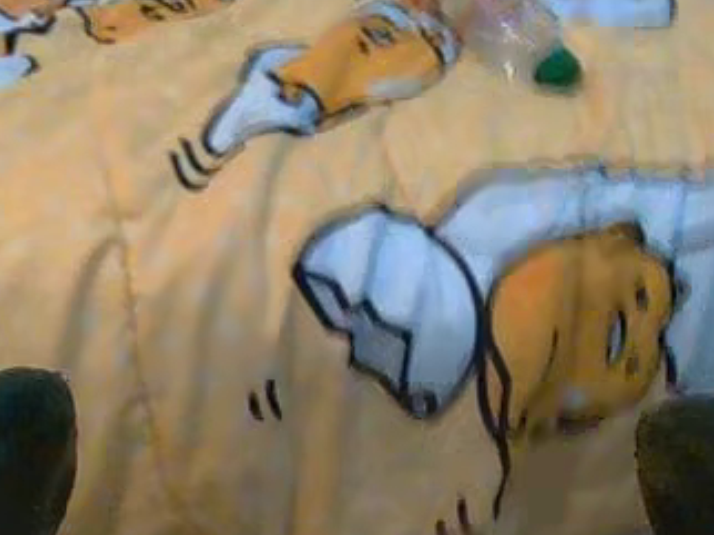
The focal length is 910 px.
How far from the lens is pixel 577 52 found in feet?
2.067

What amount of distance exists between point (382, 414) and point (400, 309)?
0.173 ft

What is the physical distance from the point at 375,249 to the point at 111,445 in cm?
16.2

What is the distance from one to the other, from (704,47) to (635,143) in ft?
0.504

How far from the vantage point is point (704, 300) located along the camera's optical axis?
50.5cm

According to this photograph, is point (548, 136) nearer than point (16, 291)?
No

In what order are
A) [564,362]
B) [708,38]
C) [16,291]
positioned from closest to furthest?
[16,291] → [564,362] → [708,38]

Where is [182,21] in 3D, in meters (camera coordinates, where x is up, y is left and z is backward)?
(0.180, 0.129, -0.672)

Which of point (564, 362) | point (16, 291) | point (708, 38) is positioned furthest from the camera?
point (708, 38)

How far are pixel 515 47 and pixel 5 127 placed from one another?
32.8 centimetres

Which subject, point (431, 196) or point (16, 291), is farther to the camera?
point (431, 196)

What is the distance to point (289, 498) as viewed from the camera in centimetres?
44.1

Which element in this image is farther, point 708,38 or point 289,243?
point 708,38

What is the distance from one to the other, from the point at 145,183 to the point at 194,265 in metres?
0.059

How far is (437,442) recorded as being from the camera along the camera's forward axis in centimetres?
45.7

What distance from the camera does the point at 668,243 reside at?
0.502 metres

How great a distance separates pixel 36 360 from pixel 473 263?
222mm

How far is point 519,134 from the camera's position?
53.2 cm

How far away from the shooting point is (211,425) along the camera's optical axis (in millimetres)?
418

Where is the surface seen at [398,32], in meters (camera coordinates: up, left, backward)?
(0.159, -0.027, -0.635)

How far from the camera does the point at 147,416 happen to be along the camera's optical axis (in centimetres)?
40.5

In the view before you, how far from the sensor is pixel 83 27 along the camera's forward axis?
65.2 centimetres

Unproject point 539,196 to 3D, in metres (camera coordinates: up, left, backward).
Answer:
(0.037, -0.097, -0.496)
